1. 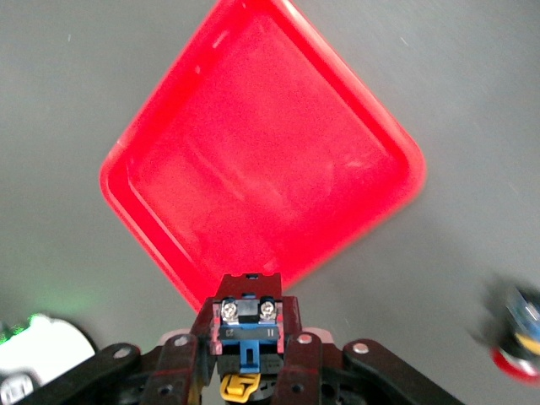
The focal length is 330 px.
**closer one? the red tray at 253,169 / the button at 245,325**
The button

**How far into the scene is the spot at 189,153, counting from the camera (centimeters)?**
Approx. 40.5 cm

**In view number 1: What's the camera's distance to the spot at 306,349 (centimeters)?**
Approx. 11.2 cm

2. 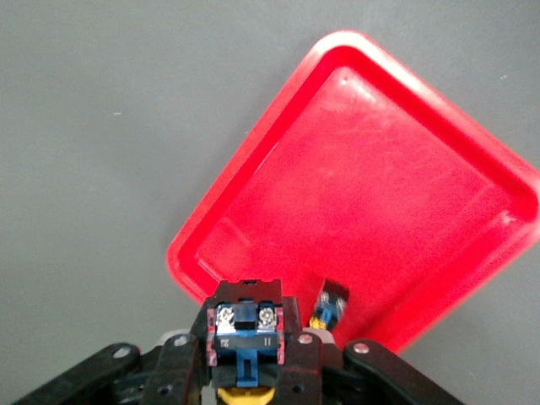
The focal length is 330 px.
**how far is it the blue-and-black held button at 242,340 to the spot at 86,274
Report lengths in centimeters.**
Approx. 44.2 cm

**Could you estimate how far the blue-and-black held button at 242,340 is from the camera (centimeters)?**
Approx. 11.5 cm

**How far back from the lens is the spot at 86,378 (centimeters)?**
Approx. 9.7 cm

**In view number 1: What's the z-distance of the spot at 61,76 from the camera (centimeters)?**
Approx. 45.0 cm

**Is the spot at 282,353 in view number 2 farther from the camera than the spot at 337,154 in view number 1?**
No

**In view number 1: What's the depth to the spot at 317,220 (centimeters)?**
Approx. 36.8 cm

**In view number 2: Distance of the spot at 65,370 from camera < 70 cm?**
Yes

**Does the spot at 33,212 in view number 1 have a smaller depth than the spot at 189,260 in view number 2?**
No

